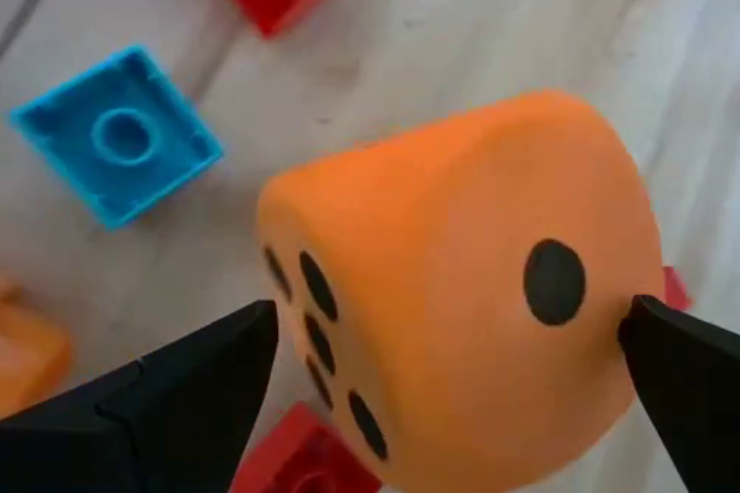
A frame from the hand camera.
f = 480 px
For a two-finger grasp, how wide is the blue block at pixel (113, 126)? I'd estimate 3.2cm.
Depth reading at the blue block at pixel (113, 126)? The blue block at pixel (113, 126) sits about 11.2cm away.
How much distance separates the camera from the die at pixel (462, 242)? The die at pixel (462, 242) sits about 8.5cm away.
